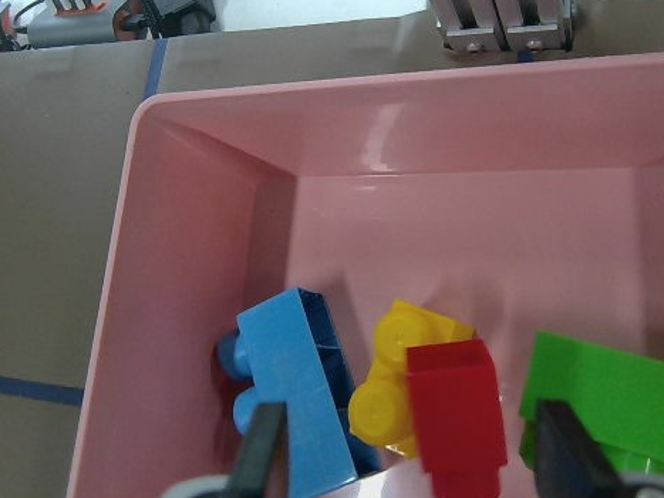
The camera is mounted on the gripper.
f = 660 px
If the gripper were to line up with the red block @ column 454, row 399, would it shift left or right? right
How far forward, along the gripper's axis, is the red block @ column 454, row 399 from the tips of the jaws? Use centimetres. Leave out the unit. 7.0
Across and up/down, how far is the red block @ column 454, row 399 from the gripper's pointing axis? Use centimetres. 2.1 to the right and 2.1 down
